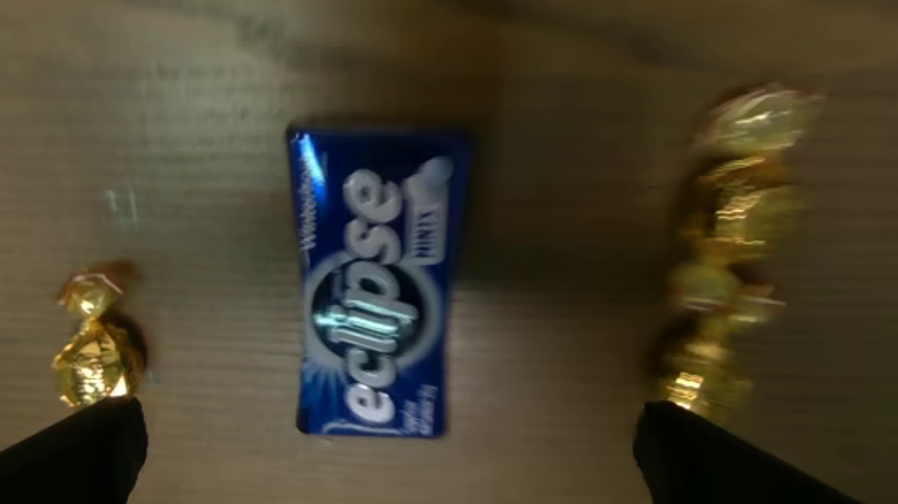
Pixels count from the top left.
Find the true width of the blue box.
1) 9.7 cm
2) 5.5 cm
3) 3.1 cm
3)
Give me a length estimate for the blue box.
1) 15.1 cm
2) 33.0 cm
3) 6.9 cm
3)
